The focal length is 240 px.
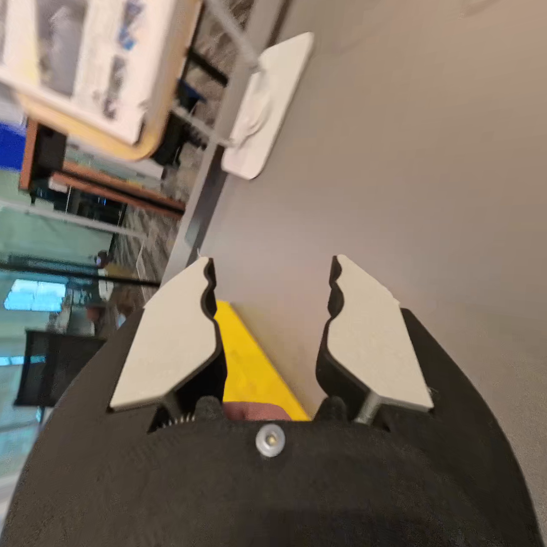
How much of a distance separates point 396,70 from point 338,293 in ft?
0.913

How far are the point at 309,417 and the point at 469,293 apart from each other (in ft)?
0.632

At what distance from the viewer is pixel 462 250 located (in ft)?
0.589

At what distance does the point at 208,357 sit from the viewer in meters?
0.070

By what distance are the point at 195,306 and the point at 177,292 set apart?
0.043 feet

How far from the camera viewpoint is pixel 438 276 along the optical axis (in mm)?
188

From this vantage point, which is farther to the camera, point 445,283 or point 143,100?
point 143,100

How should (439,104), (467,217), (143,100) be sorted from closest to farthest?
(467,217) < (439,104) < (143,100)

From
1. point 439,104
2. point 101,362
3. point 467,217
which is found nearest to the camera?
point 101,362

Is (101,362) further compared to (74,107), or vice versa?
(74,107)

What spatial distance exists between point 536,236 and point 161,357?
0.222 meters

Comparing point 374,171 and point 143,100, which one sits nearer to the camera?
point 374,171

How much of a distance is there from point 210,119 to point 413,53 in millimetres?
2922

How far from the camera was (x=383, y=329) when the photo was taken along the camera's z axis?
80mm

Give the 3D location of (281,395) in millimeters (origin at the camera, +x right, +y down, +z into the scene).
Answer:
(8, 136, 260)

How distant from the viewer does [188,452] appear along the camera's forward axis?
0.152 ft

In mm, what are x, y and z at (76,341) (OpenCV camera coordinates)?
(-821, 287, 972)

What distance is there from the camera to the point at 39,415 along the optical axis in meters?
4.191

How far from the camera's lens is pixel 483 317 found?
16.4cm

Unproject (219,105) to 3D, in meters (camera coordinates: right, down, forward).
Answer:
(-0.571, -1.749, 2.492)

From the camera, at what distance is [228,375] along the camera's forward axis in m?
0.247

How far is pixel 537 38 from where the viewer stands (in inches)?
6.57

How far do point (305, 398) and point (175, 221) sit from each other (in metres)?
3.035
